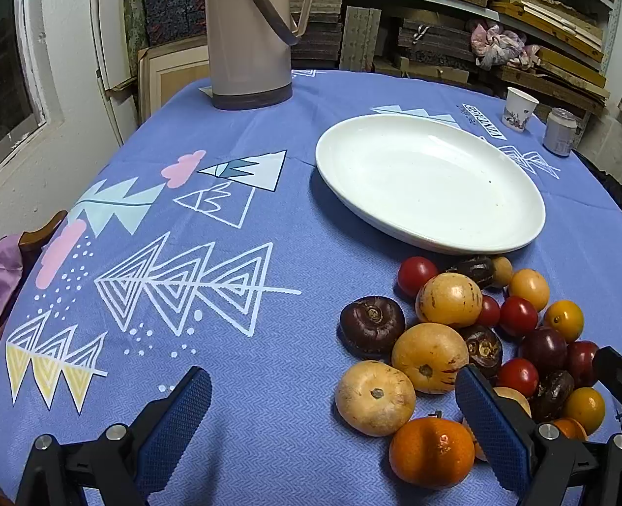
The camera sees the empty white oval plate at (427,179) at a depth of 316 mm.
Of point (411,171) and point (115,412), the more remote from the camera is point (411,171).
From the camera's viewpoint, the closer of point (295,275) and point (355,338) is point (355,338).
Seen from the camera, point (552,103) lies at a depth of 1052 mm.
Of point (532,173) and point (387,259), the one farther from the camera is point (532,173).
